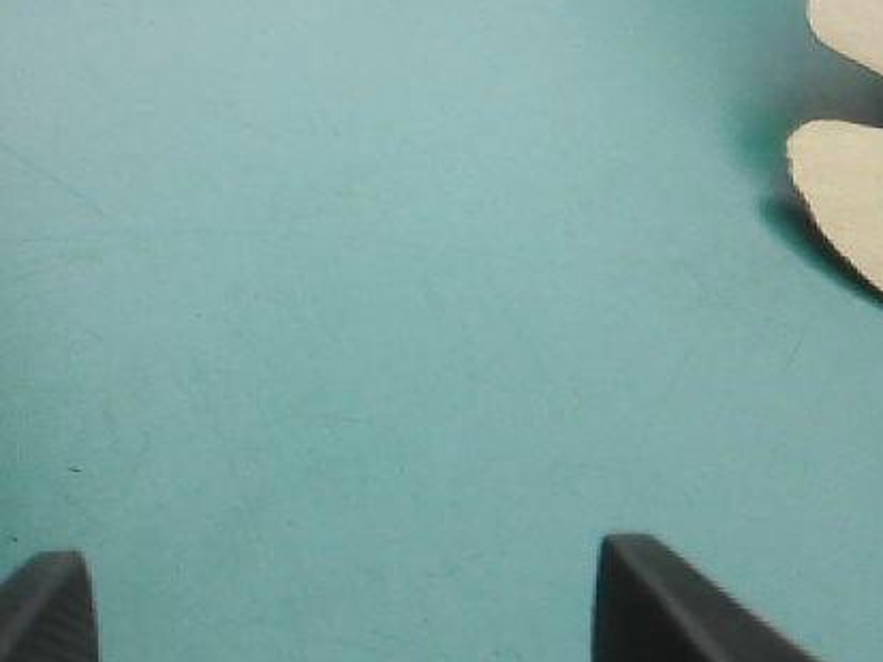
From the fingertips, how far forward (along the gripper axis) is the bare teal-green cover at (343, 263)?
About 27.3 centimetres.
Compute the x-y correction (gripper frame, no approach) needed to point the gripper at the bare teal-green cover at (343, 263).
Right: 0.4 centimetres / down: 3.9 centimetres.
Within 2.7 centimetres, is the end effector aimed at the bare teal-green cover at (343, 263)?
No.
